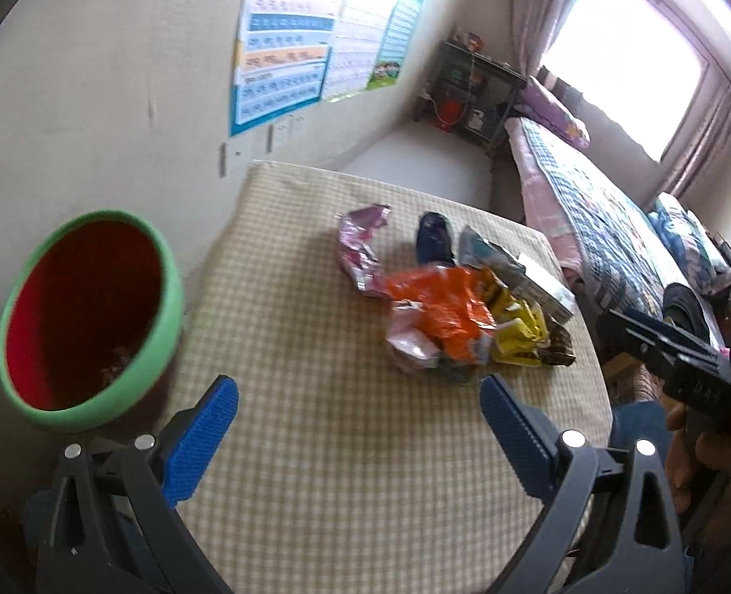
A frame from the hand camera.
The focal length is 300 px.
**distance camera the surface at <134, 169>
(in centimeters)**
35 cm

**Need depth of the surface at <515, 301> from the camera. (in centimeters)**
31 cm

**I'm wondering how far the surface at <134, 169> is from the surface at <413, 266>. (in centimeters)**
48 cm

